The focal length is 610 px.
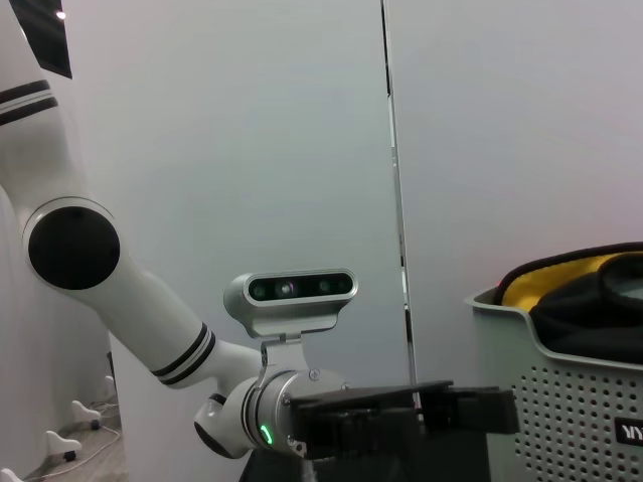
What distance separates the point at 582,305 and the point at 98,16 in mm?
663

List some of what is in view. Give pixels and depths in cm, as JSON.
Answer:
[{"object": "towel", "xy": [563, 286], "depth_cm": 57.4}]

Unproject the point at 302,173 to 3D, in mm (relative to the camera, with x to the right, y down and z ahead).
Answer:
(-25, -89, 800)

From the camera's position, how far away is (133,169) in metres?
0.81

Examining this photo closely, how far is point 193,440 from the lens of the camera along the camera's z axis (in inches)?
32.70

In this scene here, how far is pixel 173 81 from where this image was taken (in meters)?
0.79

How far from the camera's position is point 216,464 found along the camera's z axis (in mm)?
832

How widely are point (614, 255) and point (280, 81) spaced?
44.7 cm

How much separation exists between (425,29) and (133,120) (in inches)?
15.40

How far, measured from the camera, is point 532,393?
548mm

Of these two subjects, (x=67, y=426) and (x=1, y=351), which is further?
(x=67, y=426)

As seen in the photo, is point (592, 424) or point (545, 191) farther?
point (545, 191)

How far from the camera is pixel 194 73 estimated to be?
31.07 inches

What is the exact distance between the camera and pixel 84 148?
31.79 inches

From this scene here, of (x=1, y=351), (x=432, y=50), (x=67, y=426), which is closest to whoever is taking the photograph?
(x=432, y=50)

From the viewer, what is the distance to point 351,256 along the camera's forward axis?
2.659 ft

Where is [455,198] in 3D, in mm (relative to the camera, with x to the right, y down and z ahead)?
(175, -55, 795)

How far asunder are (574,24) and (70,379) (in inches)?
98.01
